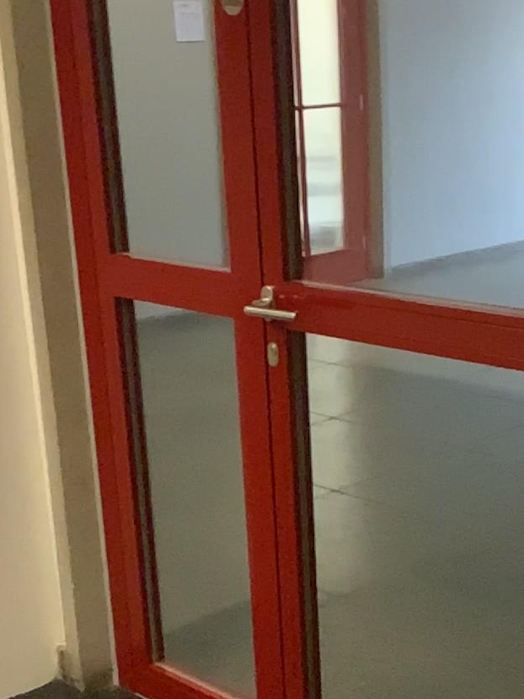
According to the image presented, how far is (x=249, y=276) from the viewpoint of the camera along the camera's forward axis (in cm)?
265

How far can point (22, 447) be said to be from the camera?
3258 mm

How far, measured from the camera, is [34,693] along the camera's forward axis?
332cm

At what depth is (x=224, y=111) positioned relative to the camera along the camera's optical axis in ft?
8.81

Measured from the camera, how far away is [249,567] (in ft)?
9.13

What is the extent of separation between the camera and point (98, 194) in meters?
2.99

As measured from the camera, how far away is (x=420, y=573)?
3.93 m

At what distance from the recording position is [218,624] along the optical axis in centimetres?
367

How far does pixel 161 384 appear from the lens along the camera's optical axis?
359 cm

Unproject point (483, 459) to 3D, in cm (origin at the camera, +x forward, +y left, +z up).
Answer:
(489, -82, -40)
